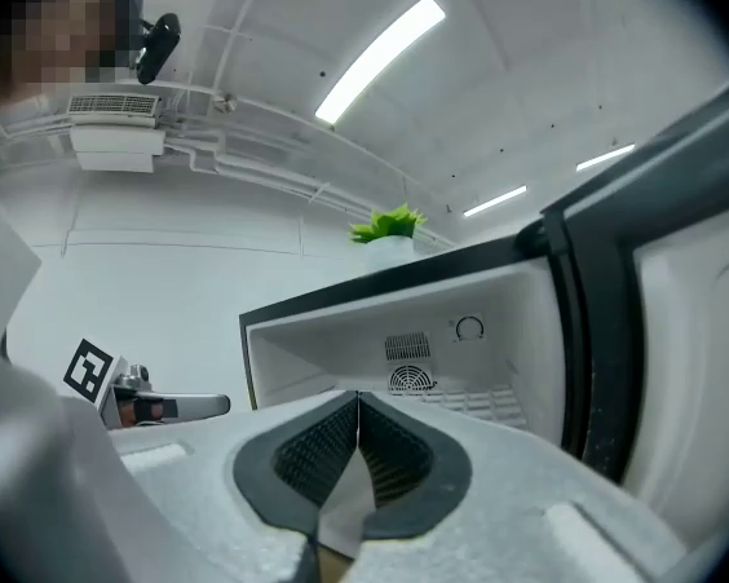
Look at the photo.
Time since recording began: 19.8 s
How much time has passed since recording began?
19.8 s
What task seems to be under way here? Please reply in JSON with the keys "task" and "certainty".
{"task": "working at an open fridge-like compartment with a gripper, exact goal unclear", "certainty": "low"}
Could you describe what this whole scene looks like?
A gripper with dark, textured jaws fills the foreground, facing an open white compartment with a dark frame and vents on its back wall. A potted green plant sits on top of the unit, and a square black-and-white marker is visible off to the left. The room is white, with exposed pipes and long bright lights on the ceiling.
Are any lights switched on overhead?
Yes, several are on.
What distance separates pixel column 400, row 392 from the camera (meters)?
0.36m
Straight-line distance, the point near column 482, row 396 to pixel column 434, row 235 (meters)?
3.98m
